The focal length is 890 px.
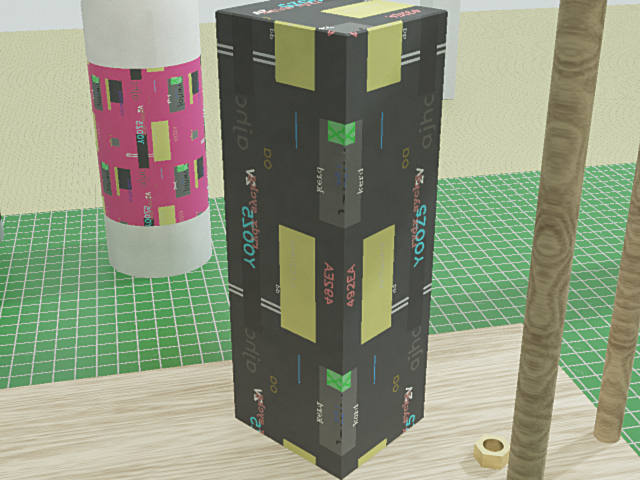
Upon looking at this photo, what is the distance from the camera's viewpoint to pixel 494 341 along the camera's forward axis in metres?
0.545

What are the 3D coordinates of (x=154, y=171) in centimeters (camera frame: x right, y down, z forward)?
(-11.1, -4.6, 59.4)

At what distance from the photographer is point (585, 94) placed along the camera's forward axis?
264 mm

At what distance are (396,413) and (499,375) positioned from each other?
3.55 inches

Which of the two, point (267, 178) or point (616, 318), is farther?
point (616, 318)

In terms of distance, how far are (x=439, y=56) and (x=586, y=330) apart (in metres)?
0.250

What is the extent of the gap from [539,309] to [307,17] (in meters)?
0.157

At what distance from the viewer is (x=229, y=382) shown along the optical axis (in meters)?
0.505

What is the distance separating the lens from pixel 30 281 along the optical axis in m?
0.622

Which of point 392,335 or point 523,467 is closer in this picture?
point 523,467

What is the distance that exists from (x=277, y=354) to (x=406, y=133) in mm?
126

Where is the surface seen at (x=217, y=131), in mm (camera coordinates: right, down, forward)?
(-351, -371, 3030)

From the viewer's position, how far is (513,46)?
4212mm

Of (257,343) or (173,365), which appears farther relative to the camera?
(173,365)

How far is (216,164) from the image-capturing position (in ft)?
8.962

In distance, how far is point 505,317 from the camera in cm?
57.6

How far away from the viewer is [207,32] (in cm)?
450.4
